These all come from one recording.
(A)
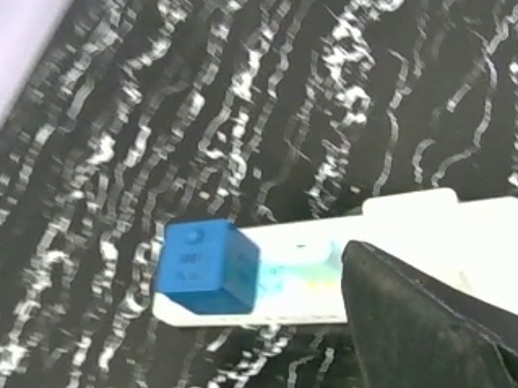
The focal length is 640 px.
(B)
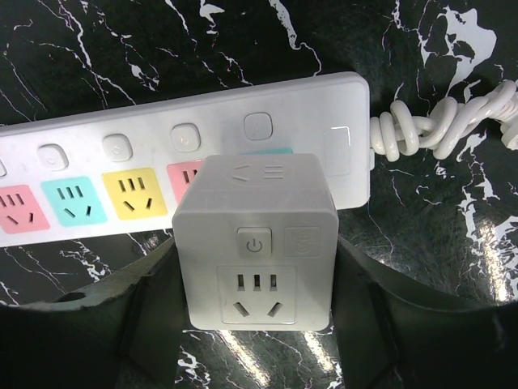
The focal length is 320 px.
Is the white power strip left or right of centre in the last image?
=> left
